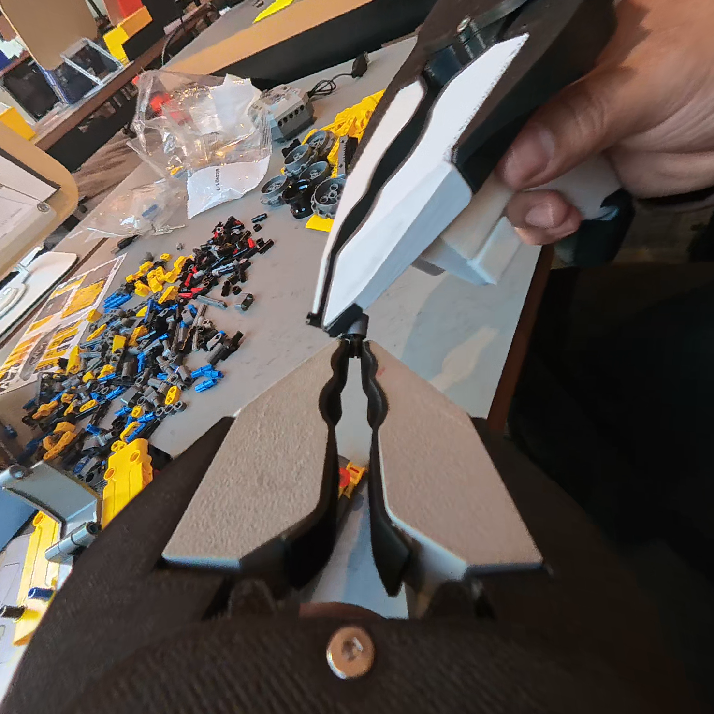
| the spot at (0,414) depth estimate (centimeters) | 37 |
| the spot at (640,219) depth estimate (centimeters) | 106 |
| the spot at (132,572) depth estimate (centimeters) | 6 |
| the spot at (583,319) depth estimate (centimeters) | 31 |
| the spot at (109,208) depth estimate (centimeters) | 46 |
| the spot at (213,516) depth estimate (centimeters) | 7 |
